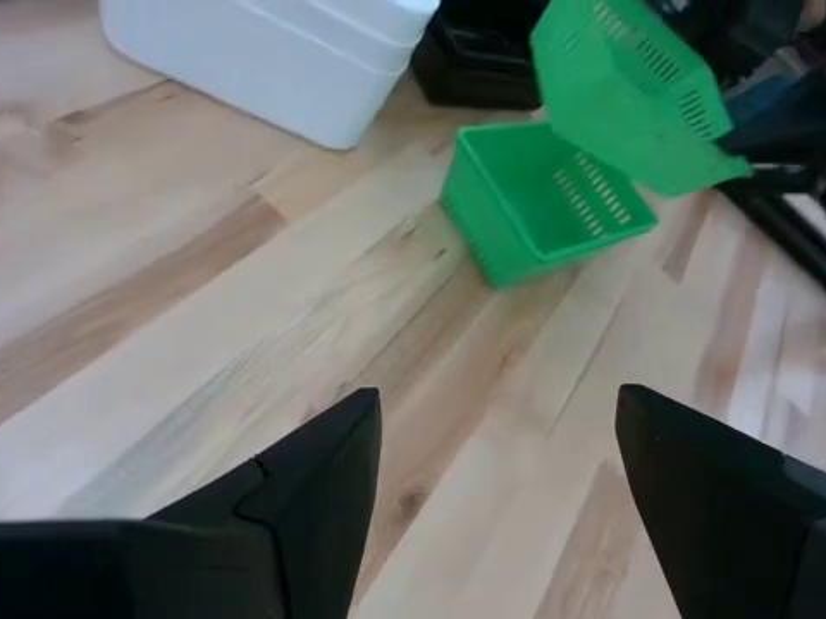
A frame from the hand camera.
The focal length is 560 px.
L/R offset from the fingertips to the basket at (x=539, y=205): 6.9cm to the right
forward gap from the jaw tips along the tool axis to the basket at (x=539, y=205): 39.6cm
